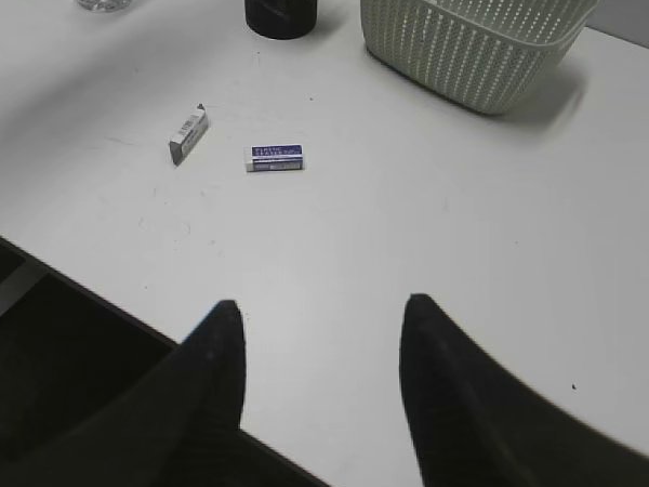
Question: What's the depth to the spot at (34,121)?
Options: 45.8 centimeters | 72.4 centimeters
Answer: 45.8 centimeters

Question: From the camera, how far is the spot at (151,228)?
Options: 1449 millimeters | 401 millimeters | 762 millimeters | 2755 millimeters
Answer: 401 millimeters

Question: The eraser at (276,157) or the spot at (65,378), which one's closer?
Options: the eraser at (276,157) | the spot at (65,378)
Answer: the eraser at (276,157)

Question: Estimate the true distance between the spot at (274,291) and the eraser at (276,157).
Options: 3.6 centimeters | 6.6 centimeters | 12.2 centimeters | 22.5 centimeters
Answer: 12.2 centimeters

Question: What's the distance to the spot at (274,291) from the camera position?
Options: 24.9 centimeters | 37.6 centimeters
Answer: 37.6 centimeters

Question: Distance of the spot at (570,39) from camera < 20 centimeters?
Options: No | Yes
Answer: No

